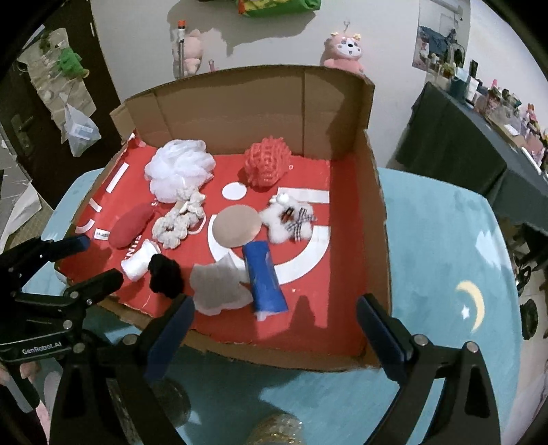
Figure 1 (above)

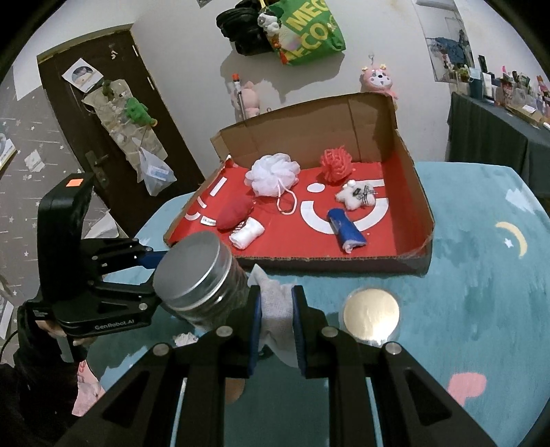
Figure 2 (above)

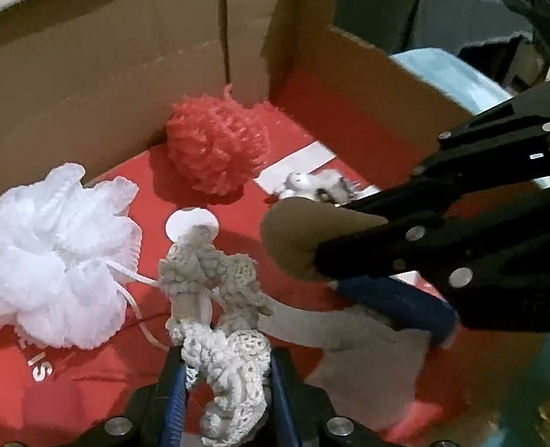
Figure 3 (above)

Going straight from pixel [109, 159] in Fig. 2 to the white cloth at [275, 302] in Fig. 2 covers 1367 mm.
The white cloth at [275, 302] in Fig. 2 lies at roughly 115 mm from the camera.
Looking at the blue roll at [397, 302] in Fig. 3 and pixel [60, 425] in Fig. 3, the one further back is the blue roll at [397, 302] in Fig. 3.
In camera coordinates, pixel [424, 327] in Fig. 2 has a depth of 146 mm.
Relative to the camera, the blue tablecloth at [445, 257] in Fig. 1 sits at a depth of 197 mm.
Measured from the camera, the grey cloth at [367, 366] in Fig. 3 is 160 mm away.
